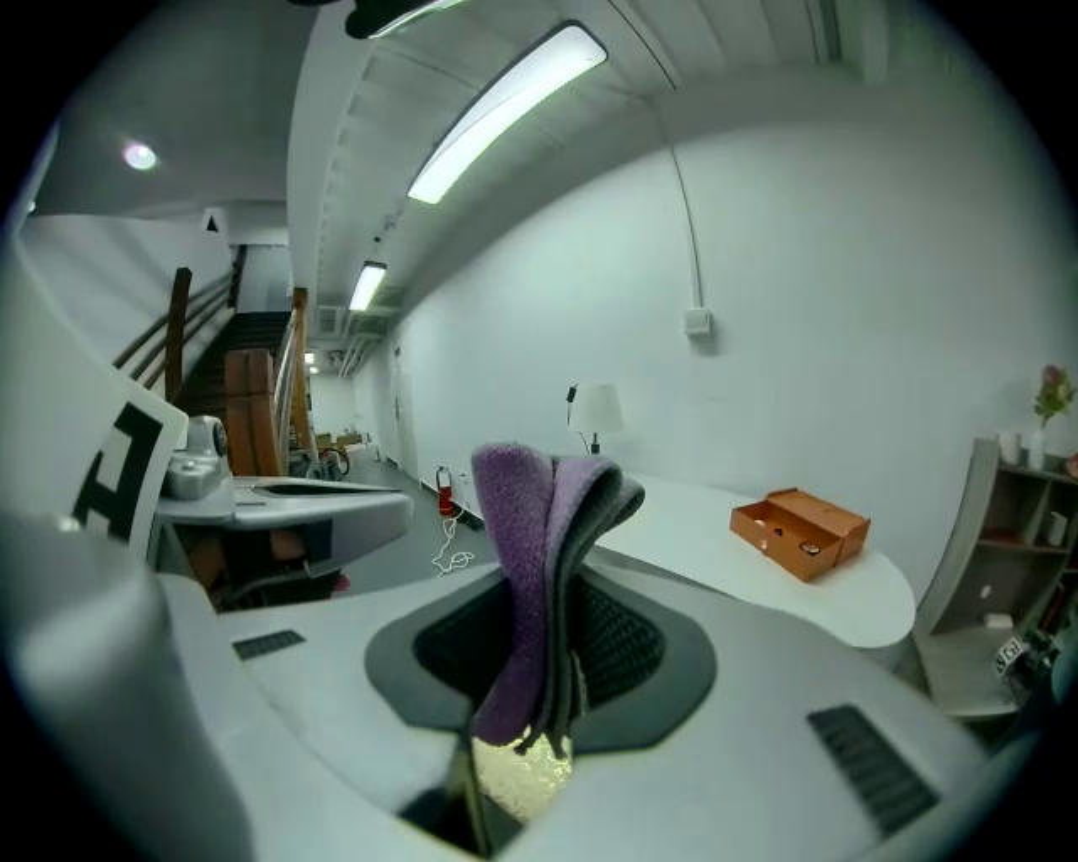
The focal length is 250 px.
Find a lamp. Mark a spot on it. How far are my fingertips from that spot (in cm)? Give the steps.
Where the fingertips would meet: pixel (525, 557), depth ≈ 10.7 cm
Lamp: pixel (597, 408), depth ≈ 88.2 cm
Ahead = object depth - fingertip depth = 88.2 - 10.7 = 77.5 cm
Right of the fingertips ≈ 20.4 cm
Down from the fingertips ≈ -15.8 cm
Total distance = sqrt(ahead^2 + right^2 + down^2) = sqrt(77.5^2 + 20.4^2 + (-15.8)^2) = 81.7 cm
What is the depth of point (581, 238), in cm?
104.6
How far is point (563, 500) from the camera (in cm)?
9.5
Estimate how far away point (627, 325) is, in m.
0.978
